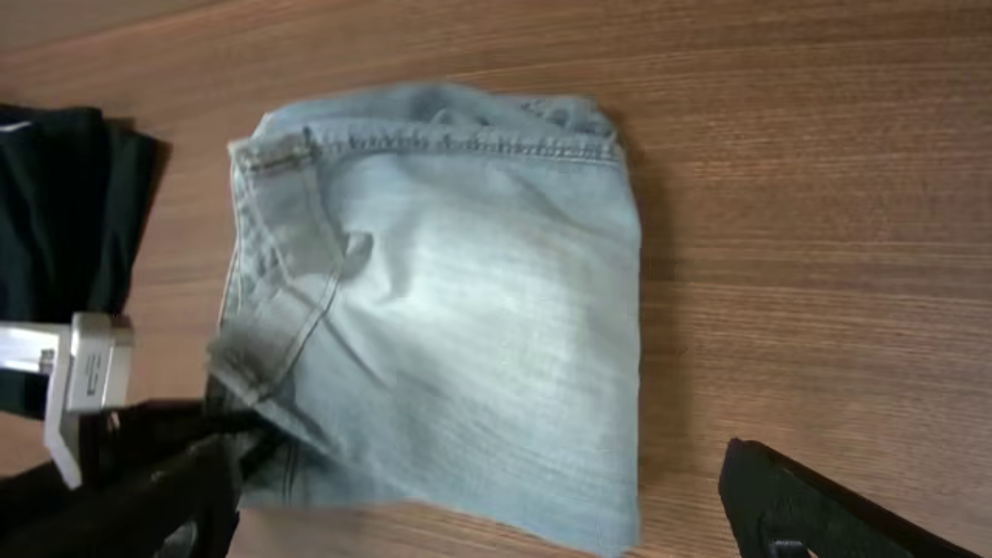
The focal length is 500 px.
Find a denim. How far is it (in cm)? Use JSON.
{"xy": [428, 340], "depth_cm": 28.3}
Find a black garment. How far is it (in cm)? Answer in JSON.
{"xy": [78, 163], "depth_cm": 40.9}
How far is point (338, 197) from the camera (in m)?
0.31
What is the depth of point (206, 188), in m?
0.40
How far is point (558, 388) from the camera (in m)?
0.26
